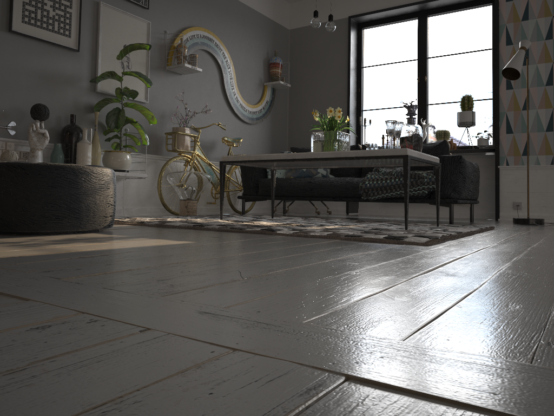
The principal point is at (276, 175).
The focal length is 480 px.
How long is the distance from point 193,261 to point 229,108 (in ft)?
14.5

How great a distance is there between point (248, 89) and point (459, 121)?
2563 mm

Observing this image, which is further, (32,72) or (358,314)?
(32,72)

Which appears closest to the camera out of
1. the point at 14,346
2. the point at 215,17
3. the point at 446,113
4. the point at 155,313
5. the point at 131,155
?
the point at 14,346

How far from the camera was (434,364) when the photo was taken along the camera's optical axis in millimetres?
564

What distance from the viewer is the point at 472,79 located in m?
35.0

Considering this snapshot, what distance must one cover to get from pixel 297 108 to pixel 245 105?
1.05 m

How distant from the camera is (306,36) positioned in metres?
6.73

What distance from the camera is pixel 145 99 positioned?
4.63m

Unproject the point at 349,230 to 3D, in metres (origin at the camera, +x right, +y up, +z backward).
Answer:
(0.40, -0.30, -2.61)

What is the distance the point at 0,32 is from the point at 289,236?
2722mm

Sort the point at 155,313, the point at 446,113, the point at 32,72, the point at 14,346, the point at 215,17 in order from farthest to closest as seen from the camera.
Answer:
the point at 446,113, the point at 215,17, the point at 32,72, the point at 155,313, the point at 14,346

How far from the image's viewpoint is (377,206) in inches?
249

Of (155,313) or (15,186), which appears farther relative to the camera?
(15,186)

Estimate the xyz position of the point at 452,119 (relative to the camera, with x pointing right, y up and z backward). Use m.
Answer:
(13.06, 4.11, -35.61)

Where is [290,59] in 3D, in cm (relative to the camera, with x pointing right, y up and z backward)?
(20, 165, -686)

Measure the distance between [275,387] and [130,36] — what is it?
449 centimetres

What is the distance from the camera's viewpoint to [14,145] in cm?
349

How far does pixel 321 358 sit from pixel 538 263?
1.26 m

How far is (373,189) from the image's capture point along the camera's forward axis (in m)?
4.20

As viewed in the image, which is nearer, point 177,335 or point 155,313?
point 177,335

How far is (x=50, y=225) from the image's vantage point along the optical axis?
7.35 feet

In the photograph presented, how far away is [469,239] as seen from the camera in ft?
8.13
